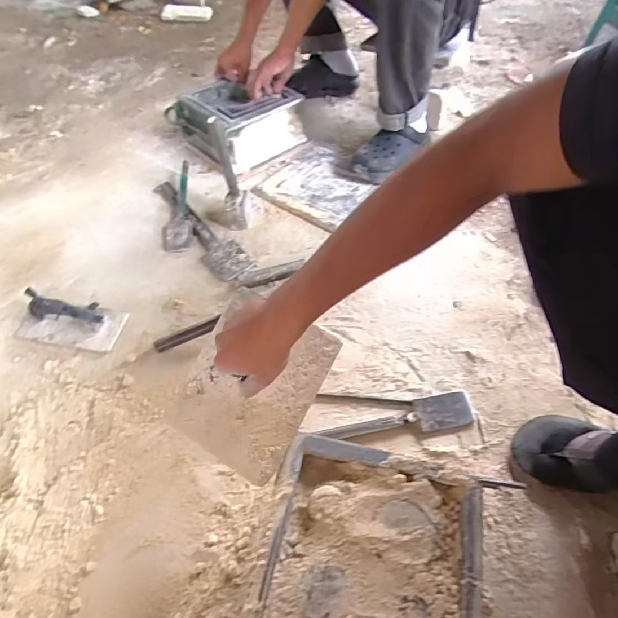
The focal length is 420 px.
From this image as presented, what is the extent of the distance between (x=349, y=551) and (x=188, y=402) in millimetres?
266

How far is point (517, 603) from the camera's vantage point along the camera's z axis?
520 millimetres

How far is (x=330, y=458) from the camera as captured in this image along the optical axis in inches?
20.61

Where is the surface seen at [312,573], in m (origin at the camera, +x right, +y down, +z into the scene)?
(0.005, 0.284, 0.454)

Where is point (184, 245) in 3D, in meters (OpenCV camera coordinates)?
(-0.260, -0.136, 0.900)

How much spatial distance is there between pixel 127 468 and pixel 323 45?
1100 mm

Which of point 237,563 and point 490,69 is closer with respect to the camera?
point 237,563

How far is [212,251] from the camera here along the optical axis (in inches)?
34.82

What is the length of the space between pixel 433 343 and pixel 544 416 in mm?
211

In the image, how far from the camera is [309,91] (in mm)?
1188

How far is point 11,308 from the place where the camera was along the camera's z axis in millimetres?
828

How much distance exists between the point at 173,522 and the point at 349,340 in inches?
15.42

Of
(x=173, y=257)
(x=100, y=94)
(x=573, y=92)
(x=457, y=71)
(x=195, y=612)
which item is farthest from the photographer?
(x=100, y=94)

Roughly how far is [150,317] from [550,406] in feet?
2.358

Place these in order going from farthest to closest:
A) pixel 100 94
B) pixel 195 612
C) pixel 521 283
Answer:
pixel 100 94, pixel 521 283, pixel 195 612

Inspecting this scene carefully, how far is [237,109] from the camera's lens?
959 millimetres

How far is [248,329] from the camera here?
440 mm

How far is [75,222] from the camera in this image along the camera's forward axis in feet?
3.080

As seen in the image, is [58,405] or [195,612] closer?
[195,612]

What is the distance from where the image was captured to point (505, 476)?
599 millimetres

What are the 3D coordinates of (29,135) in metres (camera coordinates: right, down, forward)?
(-0.763, -0.479, 1.193)

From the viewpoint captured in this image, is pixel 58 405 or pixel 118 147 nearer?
pixel 58 405

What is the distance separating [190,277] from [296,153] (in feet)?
1.445
